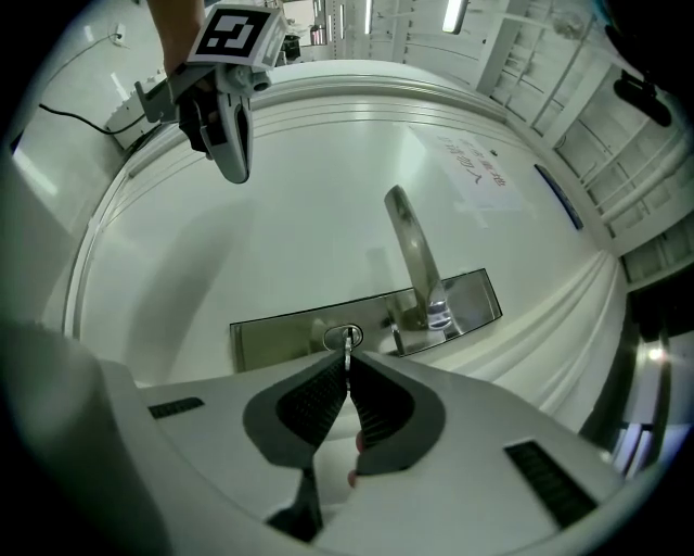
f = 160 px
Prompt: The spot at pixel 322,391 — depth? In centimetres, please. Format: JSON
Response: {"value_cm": 7.6}

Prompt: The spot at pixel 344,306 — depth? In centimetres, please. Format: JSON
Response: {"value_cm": 17.3}

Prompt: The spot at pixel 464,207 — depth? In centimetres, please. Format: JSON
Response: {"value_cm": 23.8}

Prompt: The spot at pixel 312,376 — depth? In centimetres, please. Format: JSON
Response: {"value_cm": 7.2}

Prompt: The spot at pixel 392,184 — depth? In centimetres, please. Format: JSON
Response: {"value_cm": 24.9}

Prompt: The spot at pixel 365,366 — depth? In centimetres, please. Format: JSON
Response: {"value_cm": 8.5}

